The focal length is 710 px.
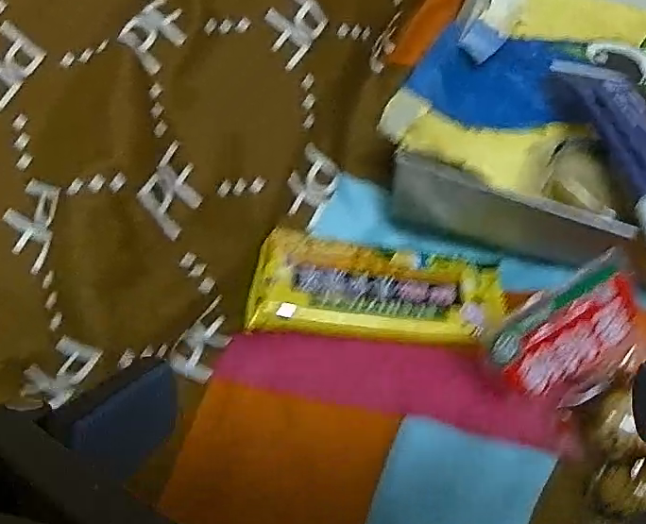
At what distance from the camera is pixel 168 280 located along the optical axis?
27.6 centimetres

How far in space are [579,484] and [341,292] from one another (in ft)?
0.408

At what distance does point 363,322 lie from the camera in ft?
0.934

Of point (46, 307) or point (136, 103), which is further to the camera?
point (136, 103)

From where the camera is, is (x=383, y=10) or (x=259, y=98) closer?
(x=259, y=98)

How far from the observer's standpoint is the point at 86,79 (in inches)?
11.60

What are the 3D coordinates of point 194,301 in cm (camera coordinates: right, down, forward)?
(-5.1, 1.6, 27.7)

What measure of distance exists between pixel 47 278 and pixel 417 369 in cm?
14.9

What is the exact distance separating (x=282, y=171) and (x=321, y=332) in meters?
0.081

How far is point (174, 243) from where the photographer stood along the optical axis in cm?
29.0

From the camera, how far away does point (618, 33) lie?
421 mm

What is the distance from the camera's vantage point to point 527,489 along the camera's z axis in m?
0.252

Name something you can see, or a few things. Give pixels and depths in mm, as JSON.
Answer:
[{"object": "blanket", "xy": [303, 450], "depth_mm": 259}, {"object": "yellow packet", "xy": [374, 295], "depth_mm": 295}]

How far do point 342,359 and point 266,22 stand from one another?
15.7 centimetres

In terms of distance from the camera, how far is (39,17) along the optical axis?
11.58 inches

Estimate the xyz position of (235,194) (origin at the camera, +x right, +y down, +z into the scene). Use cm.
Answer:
(-3.9, -3.0, 31.6)

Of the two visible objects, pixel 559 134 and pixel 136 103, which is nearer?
pixel 136 103

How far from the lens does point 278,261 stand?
11.88 inches
